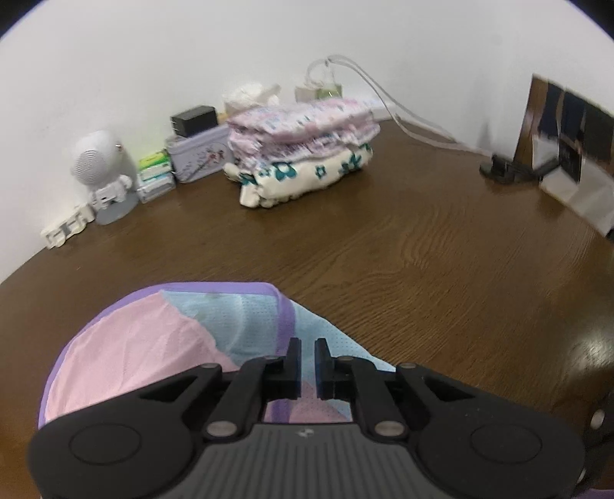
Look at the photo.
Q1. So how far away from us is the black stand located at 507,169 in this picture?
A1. 32.4 centimeters

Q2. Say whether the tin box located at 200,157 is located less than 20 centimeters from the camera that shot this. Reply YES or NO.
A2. NO

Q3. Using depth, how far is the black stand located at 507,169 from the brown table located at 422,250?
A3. 24.6 centimeters

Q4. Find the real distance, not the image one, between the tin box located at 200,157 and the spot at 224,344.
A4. 29.0 centimeters

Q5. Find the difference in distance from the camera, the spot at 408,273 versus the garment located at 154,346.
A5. 3.4 centimeters

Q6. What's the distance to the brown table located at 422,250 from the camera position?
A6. 24.5 centimeters

